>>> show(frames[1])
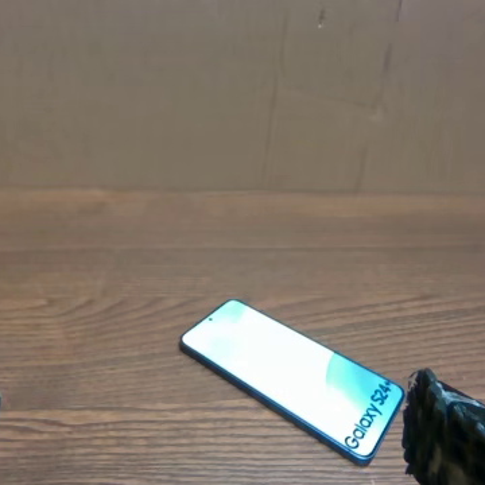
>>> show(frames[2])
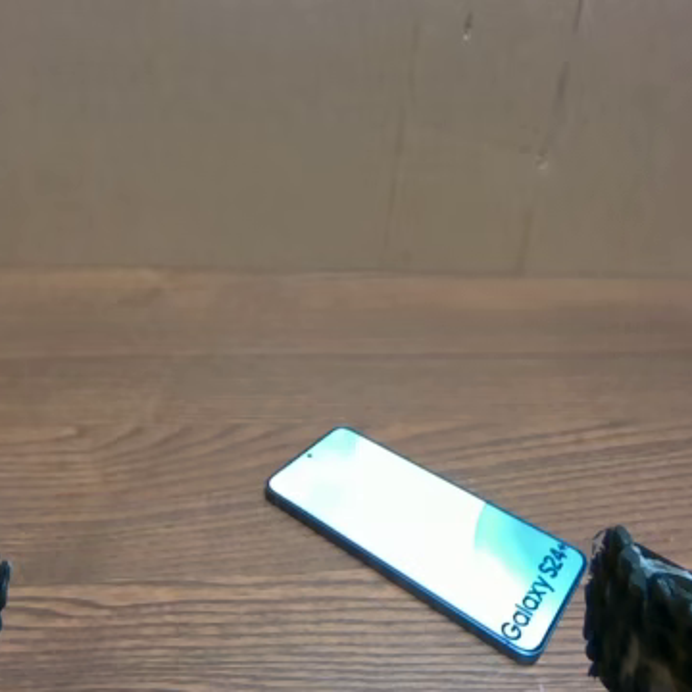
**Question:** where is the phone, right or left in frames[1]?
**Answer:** right

